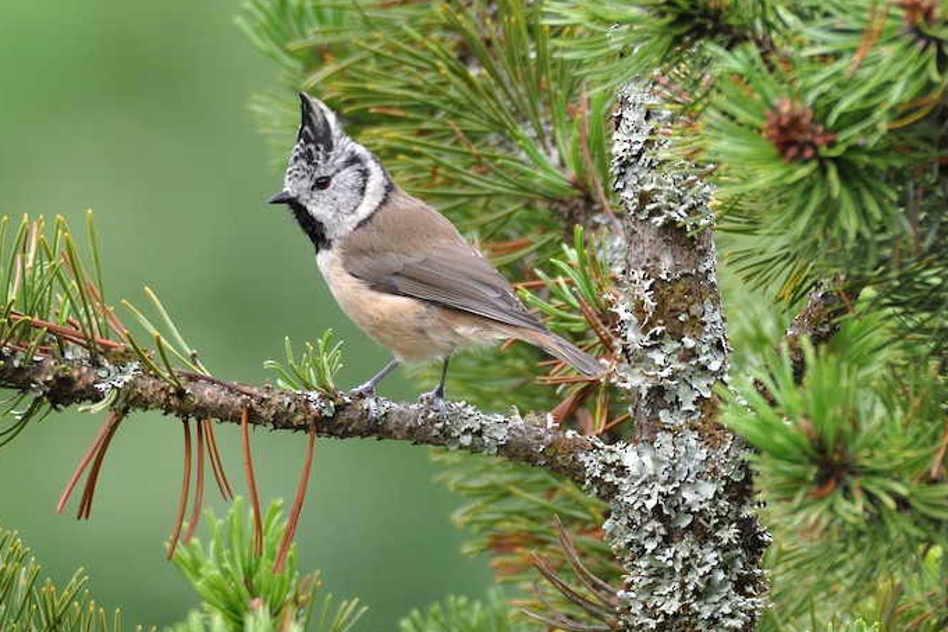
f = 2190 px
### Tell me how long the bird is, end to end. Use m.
0.109

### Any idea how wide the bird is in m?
0.040

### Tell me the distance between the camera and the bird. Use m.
0.648

